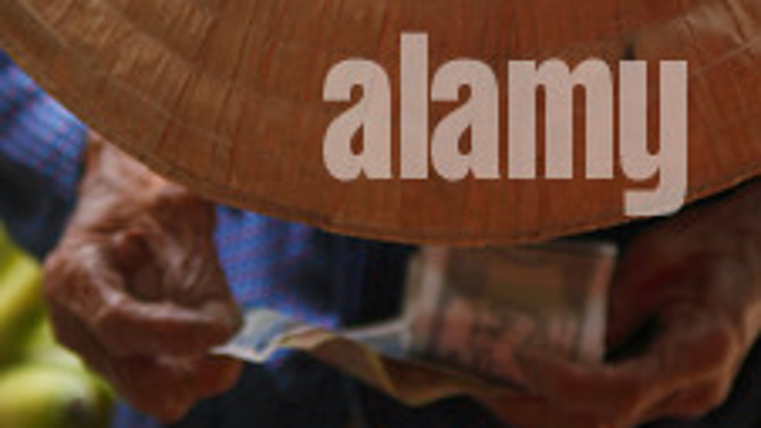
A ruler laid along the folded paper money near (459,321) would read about 15 centimetres.
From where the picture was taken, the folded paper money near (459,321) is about 110 centimetres away.
